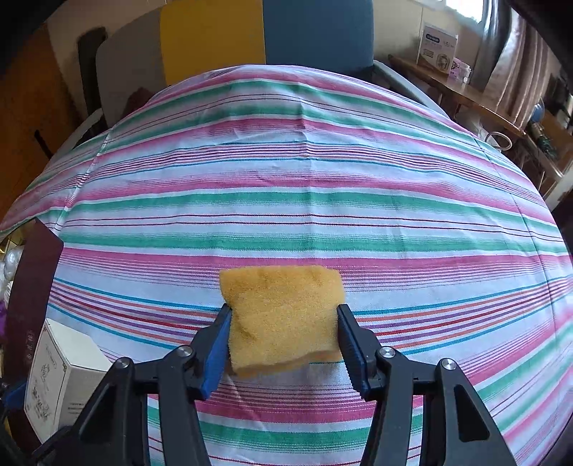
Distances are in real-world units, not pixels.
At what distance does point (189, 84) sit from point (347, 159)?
29.6cm

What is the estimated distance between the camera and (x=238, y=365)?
0.101m

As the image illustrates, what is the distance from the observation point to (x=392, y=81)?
43.6 centimetres

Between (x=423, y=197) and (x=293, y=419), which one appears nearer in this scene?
(x=293, y=419)

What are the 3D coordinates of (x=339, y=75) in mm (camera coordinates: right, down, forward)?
(86, -276, 257)

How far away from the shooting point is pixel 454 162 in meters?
0.211

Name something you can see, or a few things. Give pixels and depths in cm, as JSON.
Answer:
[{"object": "sponge", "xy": [283, 319], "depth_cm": 10.6}]

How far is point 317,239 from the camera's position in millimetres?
161

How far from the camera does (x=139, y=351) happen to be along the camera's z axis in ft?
0.388

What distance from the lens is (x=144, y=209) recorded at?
18.2 cm

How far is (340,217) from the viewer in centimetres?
17.1

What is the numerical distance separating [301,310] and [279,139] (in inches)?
7.47

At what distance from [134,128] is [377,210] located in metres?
0.370

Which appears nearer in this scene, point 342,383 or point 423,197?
point 342,383

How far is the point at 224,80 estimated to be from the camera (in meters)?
0.226

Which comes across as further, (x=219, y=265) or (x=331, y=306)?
(x=219, y=265)

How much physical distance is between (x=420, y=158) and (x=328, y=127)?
0.387 feet

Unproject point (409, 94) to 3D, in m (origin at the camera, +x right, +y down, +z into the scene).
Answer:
(0.308, -0.389, 0.377)
